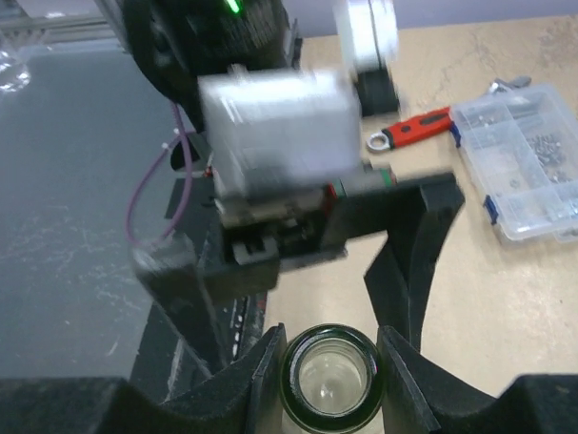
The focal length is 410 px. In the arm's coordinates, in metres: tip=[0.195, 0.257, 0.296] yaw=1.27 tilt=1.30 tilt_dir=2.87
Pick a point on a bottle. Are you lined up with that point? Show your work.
Bottle: pixel (330, 383)
Where the gripper would land if it went straight down: (370, 432)
Offset right in the picture ~ 0.002 m
Offset up in the picture ~ -0.020 m (as if seen from straight overhead; perspective puts the point's pixel above the landing spot)
Picture right, in the arm's axes = (cos(yaw), sin(yaw)) = (cos(1.27), sin(1.27)) = (0.296, 0.955)
Picture up, in the arm's axes = (-sin(yaw), cos(yaw)) = (-0.955, 0.296)
Move = offset right * picture right + offset up * picture up = 0.002 * (0.296, 0.955) + (-0.020) * (-0.955, 0.296) = (0.020, -0.004) m
Target = tip + move = (0.195, 0.257) + (0.020, -0.004) = (0.215, 0.253) m
Distance to move = sqrt(0.020**2 + (-0.004)**2) = 0.02040 m
Lined up (within 0.02 m)? 0.02040 >= 0.02, so no
